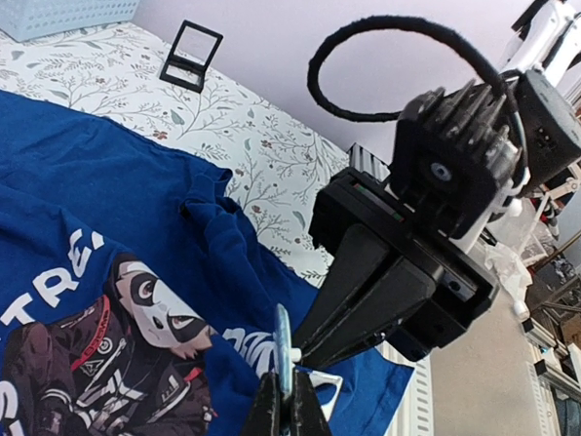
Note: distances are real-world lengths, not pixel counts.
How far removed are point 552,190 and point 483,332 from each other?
1.505ft

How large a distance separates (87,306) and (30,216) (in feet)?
0.27

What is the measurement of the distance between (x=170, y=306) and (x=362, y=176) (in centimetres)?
12.1

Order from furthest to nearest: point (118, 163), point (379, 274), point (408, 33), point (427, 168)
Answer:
point (408, 33)
point (118, 163)
point (379, 274)
point (427, 168)

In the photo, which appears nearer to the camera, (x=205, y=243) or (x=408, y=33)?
(x=205, y=243)

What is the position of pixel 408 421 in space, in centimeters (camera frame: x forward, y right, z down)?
(27.3, 11.8, 20.1)

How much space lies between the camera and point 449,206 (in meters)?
0.10

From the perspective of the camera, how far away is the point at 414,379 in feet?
1.04

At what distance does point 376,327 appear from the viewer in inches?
4.93

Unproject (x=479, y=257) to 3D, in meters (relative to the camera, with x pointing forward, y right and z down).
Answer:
(0.670, 0.428, 0.089)

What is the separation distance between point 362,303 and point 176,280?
17.0 cm

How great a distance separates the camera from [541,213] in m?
0.65

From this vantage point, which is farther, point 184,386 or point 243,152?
point 243,152

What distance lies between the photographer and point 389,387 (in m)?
0.29

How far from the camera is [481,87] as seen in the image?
0.261ft

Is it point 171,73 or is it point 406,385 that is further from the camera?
point 171,73

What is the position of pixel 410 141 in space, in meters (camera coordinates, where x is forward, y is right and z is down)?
(0.091, 0.035, -0.022)

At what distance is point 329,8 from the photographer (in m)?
0.51

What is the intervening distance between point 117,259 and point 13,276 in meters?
0.09

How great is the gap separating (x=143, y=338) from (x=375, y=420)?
0.21 metres

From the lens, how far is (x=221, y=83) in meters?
0.53

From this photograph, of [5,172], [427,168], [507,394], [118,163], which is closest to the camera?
[427,168]

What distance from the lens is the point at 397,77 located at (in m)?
0.57
